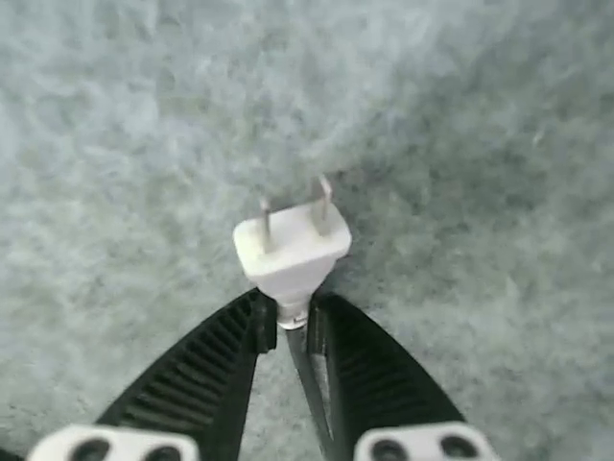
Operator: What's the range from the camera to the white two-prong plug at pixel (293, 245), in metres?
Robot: About 0.092 metres.
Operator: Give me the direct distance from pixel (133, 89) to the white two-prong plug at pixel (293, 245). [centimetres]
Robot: My estimate is 4.4 centimetres.
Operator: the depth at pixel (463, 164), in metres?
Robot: Maybe 0.087 metres.
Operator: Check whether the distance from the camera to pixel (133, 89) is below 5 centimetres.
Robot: Nope.
